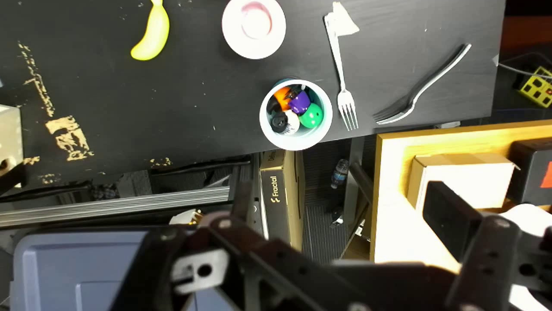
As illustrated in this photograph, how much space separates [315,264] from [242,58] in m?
0.459

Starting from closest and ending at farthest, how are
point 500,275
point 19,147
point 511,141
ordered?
1. point 500,275
2. point 19,147
3. point 511,141

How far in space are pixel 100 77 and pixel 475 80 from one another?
2.043ft

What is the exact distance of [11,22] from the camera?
18.04 inches

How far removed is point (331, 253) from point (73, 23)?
1467 millimetres

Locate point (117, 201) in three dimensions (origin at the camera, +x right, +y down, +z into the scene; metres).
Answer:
(-0.276, 0.078, 0.545)

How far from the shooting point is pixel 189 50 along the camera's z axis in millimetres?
492

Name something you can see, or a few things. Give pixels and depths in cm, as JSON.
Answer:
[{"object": "cup", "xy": [298, 140], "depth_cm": 44.7}, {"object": "fork", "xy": [342, 85], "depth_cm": 52.9}]

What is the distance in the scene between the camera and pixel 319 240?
1.584 metres

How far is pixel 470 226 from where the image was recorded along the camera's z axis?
0.404 ft

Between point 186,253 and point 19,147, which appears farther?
point 19,147

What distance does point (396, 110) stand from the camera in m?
0.559

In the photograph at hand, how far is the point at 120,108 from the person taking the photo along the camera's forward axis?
518 millimetres

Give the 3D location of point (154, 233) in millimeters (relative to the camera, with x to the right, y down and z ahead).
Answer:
(-42, 26, 107)

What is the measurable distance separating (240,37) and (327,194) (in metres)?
1.131

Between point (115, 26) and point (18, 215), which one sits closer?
point (115, 26)

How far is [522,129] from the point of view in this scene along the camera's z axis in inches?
22.30

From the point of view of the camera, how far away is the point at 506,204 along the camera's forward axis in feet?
1.973
